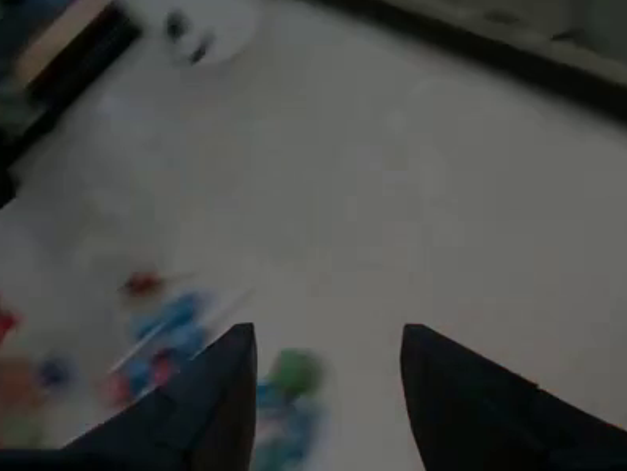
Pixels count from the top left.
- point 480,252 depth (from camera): 0.361 m
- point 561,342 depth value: 0.317 m
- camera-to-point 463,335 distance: 0.337 m
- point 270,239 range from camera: 0.424 m
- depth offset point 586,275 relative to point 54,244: -0.178 m
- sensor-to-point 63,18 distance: 0.703 m
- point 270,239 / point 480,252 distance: 0.163 m
